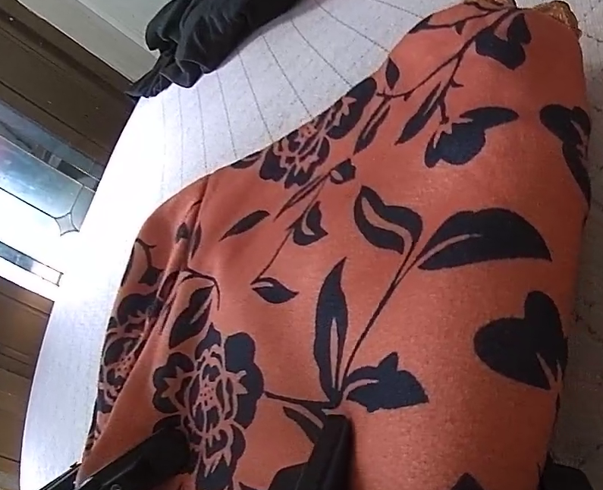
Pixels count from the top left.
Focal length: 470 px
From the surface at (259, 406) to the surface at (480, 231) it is 83 millimeters.
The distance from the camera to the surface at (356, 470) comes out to 85 millimeters.
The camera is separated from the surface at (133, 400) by 194 millimeters.
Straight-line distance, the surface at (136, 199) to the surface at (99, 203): 227 millimeters.
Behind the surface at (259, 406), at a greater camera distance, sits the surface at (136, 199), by 404 millimeters.
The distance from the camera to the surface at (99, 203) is 721 millimeters.
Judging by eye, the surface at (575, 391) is 121 millimeters from the camera.
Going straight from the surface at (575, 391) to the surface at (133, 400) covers 178 millimeters.
